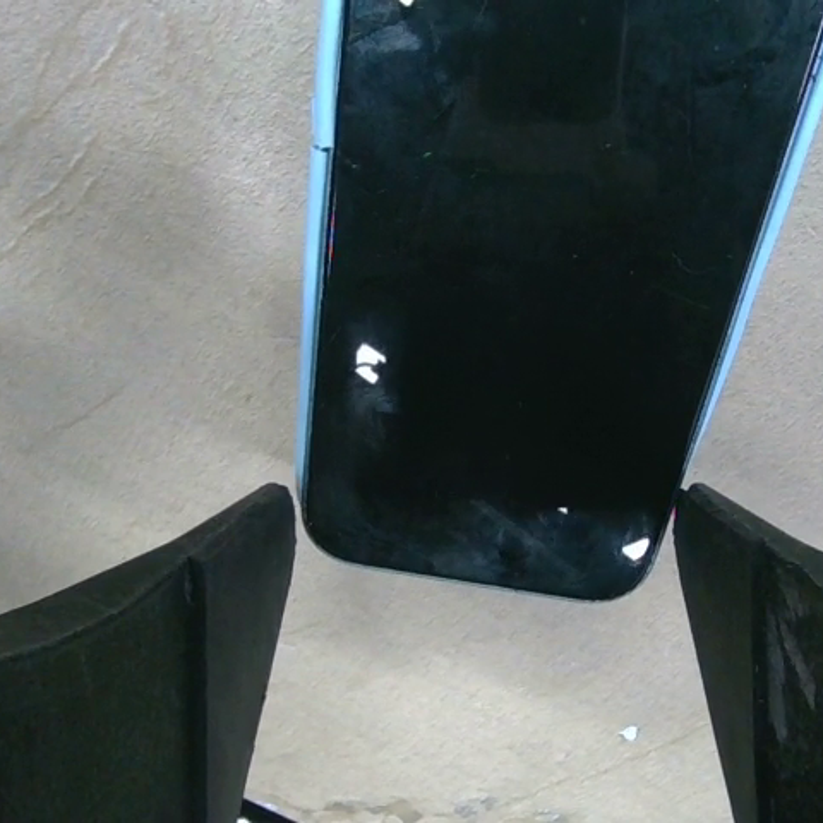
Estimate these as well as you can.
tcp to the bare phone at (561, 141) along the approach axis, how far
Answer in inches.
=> 0.9 in
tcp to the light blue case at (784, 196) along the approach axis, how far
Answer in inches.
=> 0.9 in
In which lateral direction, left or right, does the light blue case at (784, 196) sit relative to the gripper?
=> Right
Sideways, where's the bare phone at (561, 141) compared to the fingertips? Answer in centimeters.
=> Right 1.2 cm
